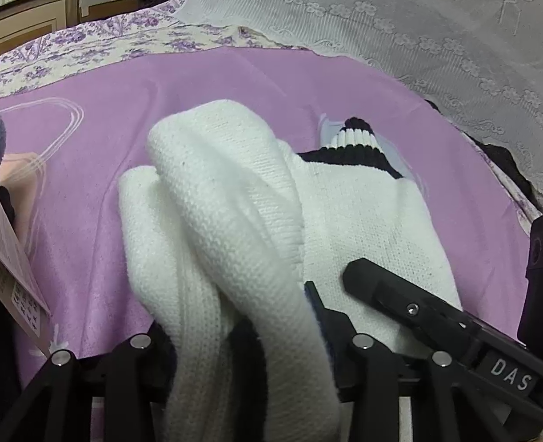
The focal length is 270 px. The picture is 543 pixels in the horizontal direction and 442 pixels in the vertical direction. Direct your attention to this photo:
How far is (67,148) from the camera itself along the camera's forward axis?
0.603 feet

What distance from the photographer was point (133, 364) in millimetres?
63

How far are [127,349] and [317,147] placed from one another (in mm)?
241

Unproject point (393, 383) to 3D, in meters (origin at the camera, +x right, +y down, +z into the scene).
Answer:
(0.035, 0.045, 0.061)

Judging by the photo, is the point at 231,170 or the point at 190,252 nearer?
the point at 190,252

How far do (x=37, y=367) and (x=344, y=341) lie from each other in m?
0.150

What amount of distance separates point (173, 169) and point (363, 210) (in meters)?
0.103

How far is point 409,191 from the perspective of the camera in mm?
158

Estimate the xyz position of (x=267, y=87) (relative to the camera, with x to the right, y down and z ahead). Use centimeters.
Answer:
(-0.3, -17.4, 32.7)

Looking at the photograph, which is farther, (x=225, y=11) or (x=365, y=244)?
(x=225, y=11)

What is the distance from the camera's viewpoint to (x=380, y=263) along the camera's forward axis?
128mm

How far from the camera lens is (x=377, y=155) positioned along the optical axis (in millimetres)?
179

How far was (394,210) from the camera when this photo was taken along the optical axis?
14.6cm

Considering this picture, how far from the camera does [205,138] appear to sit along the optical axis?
0.115m

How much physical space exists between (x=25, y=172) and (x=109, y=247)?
12.7cm

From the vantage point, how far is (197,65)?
0.327 metres

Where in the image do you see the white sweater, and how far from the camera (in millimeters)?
(237,242), 81 millimeters

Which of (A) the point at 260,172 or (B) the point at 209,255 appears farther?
(A) the point at 260,172
